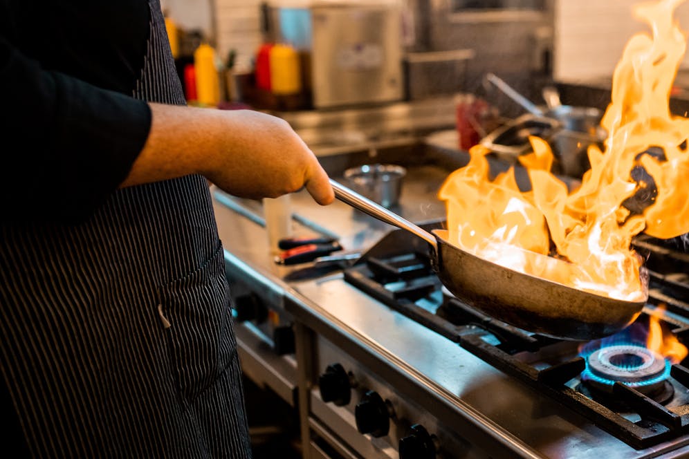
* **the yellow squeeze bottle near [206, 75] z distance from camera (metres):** 3.66
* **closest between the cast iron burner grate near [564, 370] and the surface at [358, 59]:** cast iron burner grate near [564, 370]
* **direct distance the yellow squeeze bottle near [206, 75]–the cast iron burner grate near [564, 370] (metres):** 2.18
